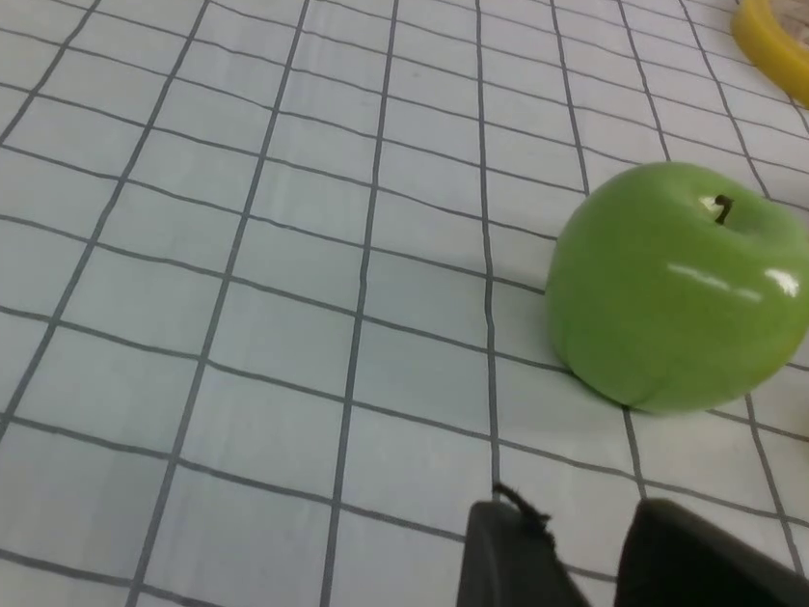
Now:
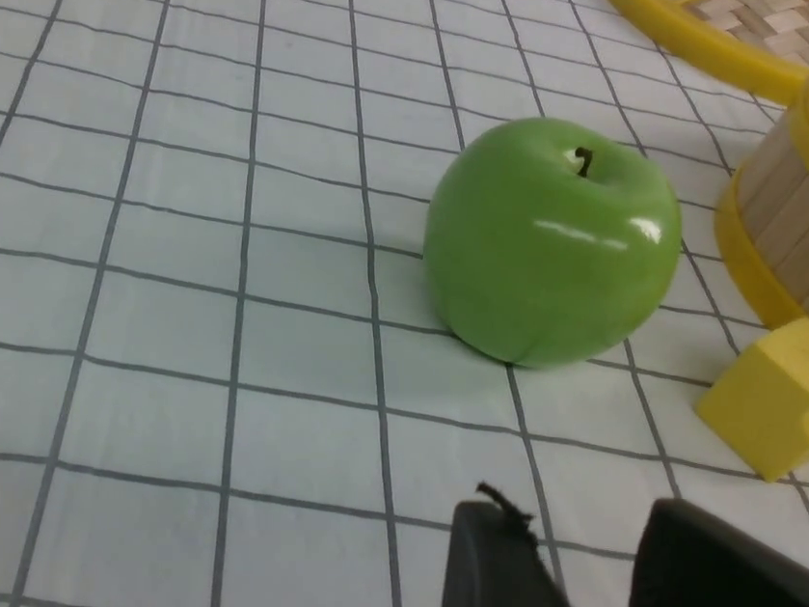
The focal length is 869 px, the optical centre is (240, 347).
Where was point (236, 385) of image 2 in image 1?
[351, 402]
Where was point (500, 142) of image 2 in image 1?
[636, 184]
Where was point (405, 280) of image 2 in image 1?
[523, 314]
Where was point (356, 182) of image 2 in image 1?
[477, 214]
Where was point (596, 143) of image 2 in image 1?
[736, 192]
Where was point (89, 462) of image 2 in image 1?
[208, 463]
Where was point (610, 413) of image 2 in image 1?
[728, 466]
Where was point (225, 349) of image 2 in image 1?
[341, 367]
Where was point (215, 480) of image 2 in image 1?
[327, 492]
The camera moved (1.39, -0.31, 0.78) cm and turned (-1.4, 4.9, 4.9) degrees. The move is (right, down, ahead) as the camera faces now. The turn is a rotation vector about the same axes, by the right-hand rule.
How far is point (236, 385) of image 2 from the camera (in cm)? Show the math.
Same point in image 1: (351, 402)
Lens distortion: small
With the camera's turn undone = (351, 402) rotated by (1.4, -4.9, -4.9) degrees = (279, 374)
Disparity in x = 279 - 236 = 43 px
Pixels from centre = 279 - 240 = 39 px
Depth = (focal length × move right - pixels from centre × move ahead) / disparity = (869 × 1.39 - 39 × 0.78) / 43 = (1207.91 - 30.42) / 43 = 1177.49 / 43 = 27.4 cm
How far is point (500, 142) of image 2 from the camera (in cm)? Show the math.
Same point in image 1: (636, 184)
Lens distortion: small
With the camera's turn undone = (636, 184) rotated by (1.4, -4.9, -4.9) degrees = (536, 139)
Disparity in x = 536 - 500 = 36 px
Pixels from centre = 536 - 240 = 296 px
Depth = (focal length × move right - pixels from centre × move ahead) / disparity = (869 × 1.39 - 296 × 0.78) / 36 = (1207.91 - 230.88) / 36 = 977.03 / 36 = 27.1 cm
